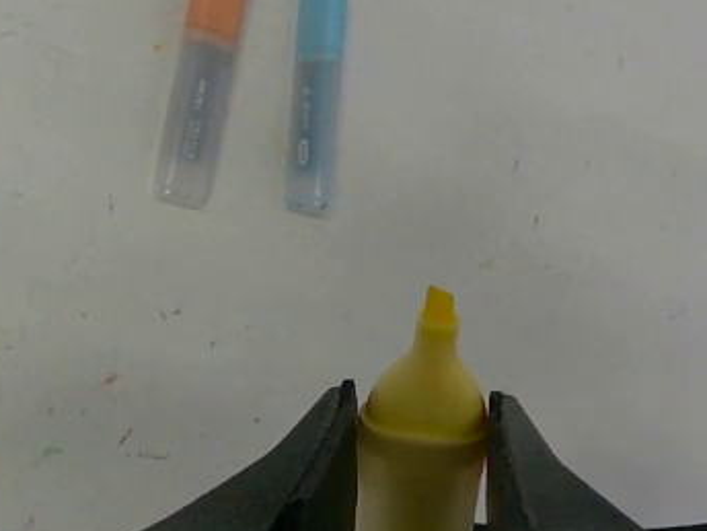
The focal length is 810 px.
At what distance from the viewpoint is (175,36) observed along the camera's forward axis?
0.390 meters

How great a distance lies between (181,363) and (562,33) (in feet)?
1.014

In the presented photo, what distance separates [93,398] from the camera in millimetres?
370

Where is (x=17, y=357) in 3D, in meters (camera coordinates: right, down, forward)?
(-0.140, 0.039, 0.356)

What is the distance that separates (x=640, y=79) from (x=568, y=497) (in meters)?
0.505

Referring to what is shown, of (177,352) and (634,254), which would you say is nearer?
(177,352)

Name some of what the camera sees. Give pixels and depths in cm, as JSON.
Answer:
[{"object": "light-blue-capped marker", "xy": [315, 89], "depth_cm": 40.6}, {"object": "orange-capped marker", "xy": [200, 73], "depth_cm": 38.0}]

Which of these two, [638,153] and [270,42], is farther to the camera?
[638,153]

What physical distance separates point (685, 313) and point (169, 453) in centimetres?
37.5

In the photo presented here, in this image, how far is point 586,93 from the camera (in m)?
0.515

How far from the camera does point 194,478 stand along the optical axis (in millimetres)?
390

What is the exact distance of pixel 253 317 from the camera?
405 millimetres

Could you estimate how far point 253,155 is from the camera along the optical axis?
1.334 ft

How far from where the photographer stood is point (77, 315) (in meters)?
0.367

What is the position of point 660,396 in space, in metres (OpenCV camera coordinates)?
(0.220, 0.093, 0.549)

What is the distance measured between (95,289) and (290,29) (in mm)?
159

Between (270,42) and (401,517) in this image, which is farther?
(270,42)

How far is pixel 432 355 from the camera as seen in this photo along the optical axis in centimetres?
13.7
